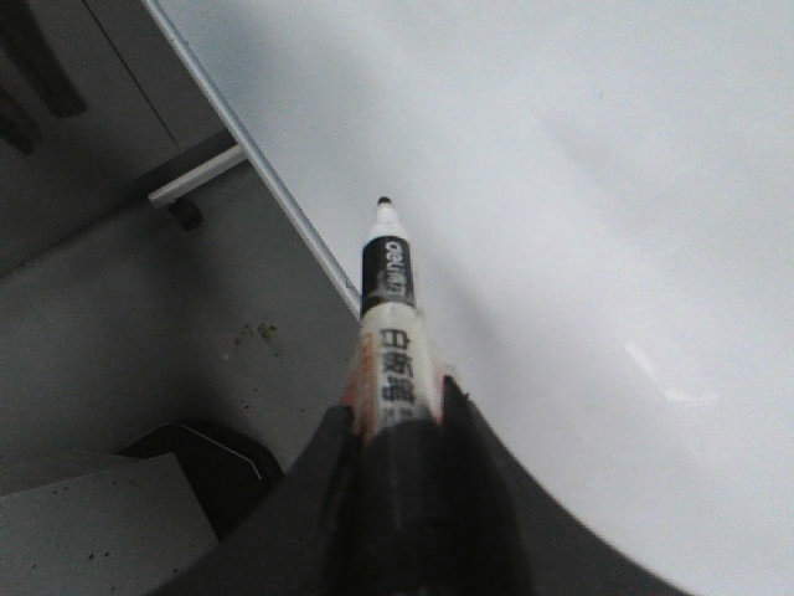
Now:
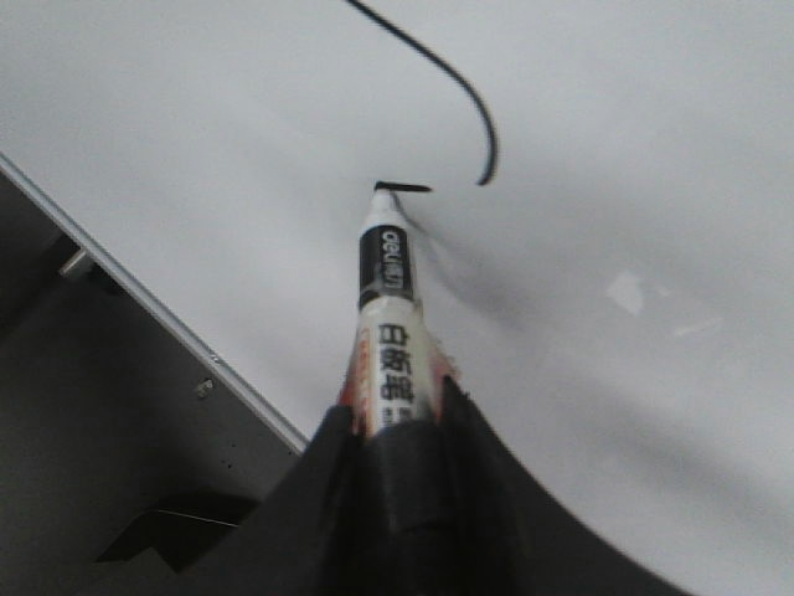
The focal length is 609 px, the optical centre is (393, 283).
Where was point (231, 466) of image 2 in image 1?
[248, 407]
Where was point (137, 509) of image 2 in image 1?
[156, 421]
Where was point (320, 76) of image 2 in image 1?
[537, 114]
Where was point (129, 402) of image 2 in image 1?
[174, 327]
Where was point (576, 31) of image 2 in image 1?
[714, 136]
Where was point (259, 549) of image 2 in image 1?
on the gripper
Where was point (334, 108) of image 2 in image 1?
[539, 136]
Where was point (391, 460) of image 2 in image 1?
on the gripper
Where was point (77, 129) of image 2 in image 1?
[314, 95]
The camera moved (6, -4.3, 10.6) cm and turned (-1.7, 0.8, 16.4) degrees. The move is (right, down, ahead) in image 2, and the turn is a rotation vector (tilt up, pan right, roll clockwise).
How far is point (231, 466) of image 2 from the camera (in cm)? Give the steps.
Match in image 1: (248, 407)
Lens distortion: small
Without the rotation = (248, 407) rotated by (1.7, -0.8, -16.4) degrees = (278, 426)
Shift in x = 278 - 231 = 47 px
Pixels from centre = 278 - 393 = -115 px
Depth = (focal length * move right - pixels from centre * move ahead) / shift = (609 * 6 - (-115) * 10.6) / 47 = (3654 - (-1219)) / 47 = 4873 / 47 = 103.7 cm
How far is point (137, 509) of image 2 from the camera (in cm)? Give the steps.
Match in image 1: (156, 421)
Lens distortion: small
Without the rotation = (156, 421) rotated by (1.7, -0.8, -16.4) degrees = (194, 465)
Shift in x = 194 - 137 = 57 px
Pixels from centre = 194 - 393 = -199 px
Depth = (focal length * move right - pixels from centre * move ahead) / shift = (609 * 6 - (-199) * 10.6) / 57 = (3654 - (-2109.4)) / 57 = 5763.4 / 57 = 101.1 cm
